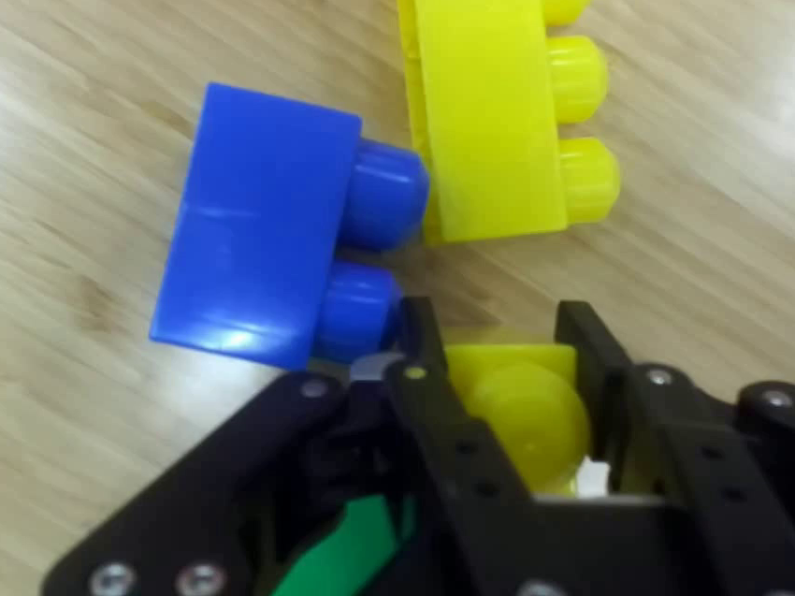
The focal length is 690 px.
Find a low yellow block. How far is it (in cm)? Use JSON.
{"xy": [489, 91], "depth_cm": 19.5}
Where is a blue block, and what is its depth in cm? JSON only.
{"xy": [254, 231], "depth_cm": 16.4}
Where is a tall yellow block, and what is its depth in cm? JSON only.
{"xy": [530, 423], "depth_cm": 13.8}
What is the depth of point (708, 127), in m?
0.23
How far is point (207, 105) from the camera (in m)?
0.16
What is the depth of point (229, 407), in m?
0.22
